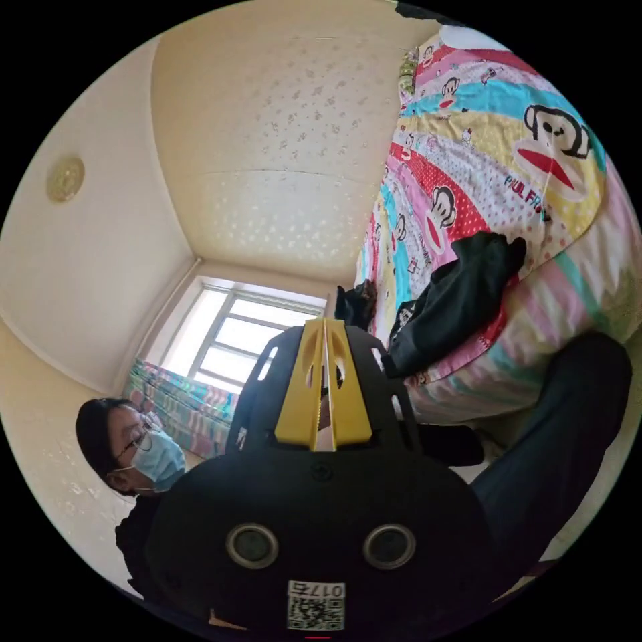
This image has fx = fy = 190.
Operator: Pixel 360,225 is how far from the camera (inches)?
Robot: From the viewpoint of this photo, pixel 360,225 is 64.4 inches away.
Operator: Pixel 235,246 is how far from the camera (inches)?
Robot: From the viewpoint of this photo, pixel 235,246 is 85.1 inches away.
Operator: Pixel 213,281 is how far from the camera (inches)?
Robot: From the viewpoint of this photo, pixel 213,281 is 95.5 inches away.
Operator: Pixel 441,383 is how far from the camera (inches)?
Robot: From the viewpoint of this photo, pixel 441,383 is 11.3 inches away.
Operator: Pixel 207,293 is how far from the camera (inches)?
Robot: From the viewpoint of this photo, pixel 207,293 is 99.5 inches away.
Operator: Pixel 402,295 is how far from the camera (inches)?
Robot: From the viewpoint of this photo, pixel 402,295 is 22.7 inches away.
